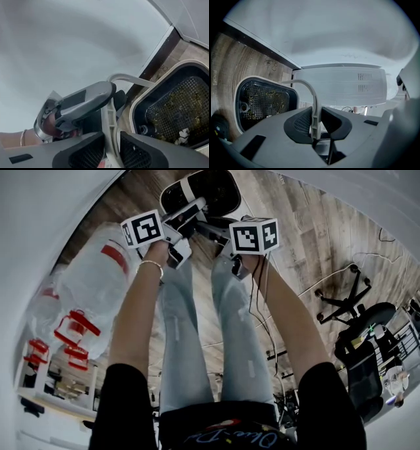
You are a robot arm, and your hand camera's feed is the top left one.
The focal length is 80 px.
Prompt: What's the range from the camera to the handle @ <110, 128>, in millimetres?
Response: The camera sees the handle @ <110, 128> at a depth of 95 millimetres.

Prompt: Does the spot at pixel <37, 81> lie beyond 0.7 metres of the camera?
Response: no

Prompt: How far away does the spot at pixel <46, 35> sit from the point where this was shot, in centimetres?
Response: The estimated depth of the spot at pixel <46, 35> from the camera is 22.6 centimetres.

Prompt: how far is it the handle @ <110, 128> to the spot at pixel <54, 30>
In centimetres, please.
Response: The distance from the handle @ <110, 128> to the spot at pixel <54, 30> is 30.7 centimetres.

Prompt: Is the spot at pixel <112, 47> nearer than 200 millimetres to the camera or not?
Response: no

